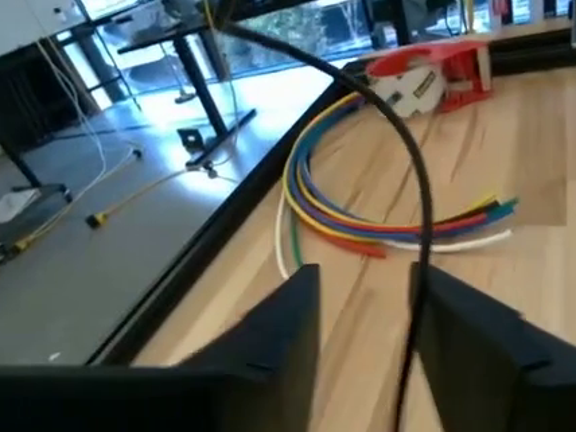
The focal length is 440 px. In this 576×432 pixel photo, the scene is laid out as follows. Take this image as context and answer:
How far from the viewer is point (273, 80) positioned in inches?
147.56

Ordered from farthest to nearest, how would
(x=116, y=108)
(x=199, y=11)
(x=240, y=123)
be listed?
1. (x=116, y=108)
2. (x=240, y=123)
3. (x=199, y=11)

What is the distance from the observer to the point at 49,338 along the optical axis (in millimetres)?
1853

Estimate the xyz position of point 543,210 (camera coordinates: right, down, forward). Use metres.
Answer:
(0.182, -0.004, 0.298)

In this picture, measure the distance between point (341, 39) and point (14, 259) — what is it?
2669mm

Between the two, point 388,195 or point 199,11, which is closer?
point 388,195

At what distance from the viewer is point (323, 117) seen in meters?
0.525

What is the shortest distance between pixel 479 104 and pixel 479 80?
3.1 centimetres

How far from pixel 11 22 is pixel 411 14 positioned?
125.17 inches

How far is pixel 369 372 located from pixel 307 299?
183 millimetres

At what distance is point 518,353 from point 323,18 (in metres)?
3.564

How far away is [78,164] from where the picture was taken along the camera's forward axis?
3656mm

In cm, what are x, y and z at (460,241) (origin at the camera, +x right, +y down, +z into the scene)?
(12.2, 1.8, 30.0)

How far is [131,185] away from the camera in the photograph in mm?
2954

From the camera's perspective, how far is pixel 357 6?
3173 mm

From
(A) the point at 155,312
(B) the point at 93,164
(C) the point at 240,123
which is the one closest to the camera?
(A) the point at 155,312

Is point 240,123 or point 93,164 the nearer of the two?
point 240,123

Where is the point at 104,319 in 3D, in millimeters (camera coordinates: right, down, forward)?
(-746, 423, 1824)

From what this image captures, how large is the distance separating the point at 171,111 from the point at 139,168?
0.951 m

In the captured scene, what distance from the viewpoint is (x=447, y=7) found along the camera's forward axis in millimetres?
2462

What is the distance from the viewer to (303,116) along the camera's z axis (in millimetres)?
542

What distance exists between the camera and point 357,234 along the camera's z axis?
335mm
